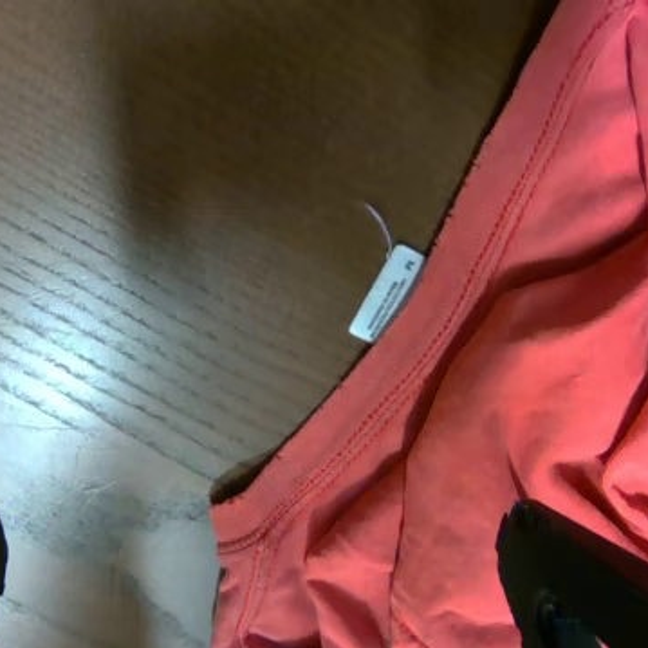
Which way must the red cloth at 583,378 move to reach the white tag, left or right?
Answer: left
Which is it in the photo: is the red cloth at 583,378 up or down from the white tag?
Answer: down
